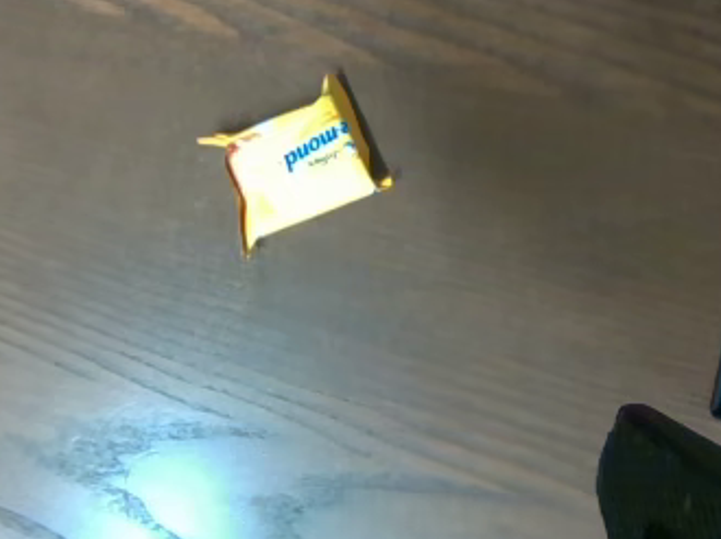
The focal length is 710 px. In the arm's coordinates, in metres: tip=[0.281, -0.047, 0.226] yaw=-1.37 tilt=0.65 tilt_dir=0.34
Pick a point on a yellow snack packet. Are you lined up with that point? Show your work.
Yellow snack packet: pixel (300, 156)
Where the gripper would land, going straight down: (321, 354)
Error right in the image ≈ -0.009 m
Error up in the image ≈ 0.087 m
Image right, in the arm's axes = (cos(yaw), sin(yaw)) = (cos(-1.37), sin(-1.37)) = (0.199, -0.980)
Image up, in the arm's axes = (-sin(yaw), cos(yaw)) = (0.980, 0.199)
Move = error right * image right + error up * image up = -0.009 * (0.199, -0.980) + 0.087 * (0.980, 0.199) = (0.083, 0.026) m
New position = tip + move = (0.281, -0.047) + (0.083, 0.026) = (0.364, -0.021) m
Distance to move = sqrt(0.083^2 + 0.026^2) = 0.087 m
Lined up (within 0.02 m)? 0.087 >= 0.02, so no
